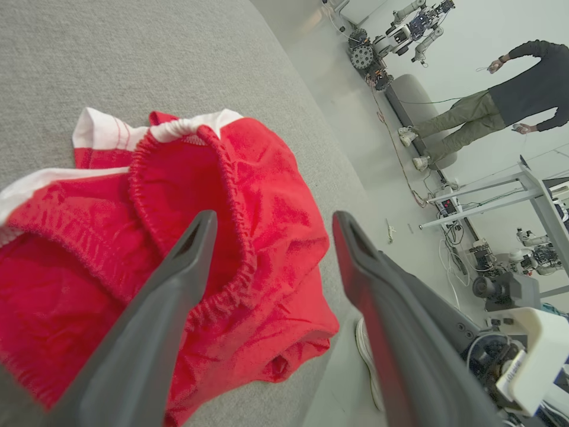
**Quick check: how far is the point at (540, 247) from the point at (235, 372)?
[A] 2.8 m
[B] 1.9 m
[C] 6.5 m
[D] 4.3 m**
D

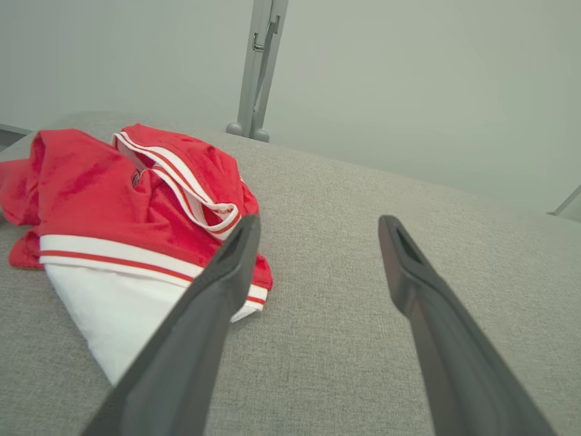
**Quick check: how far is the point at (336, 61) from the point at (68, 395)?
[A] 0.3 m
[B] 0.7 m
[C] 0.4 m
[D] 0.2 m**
B

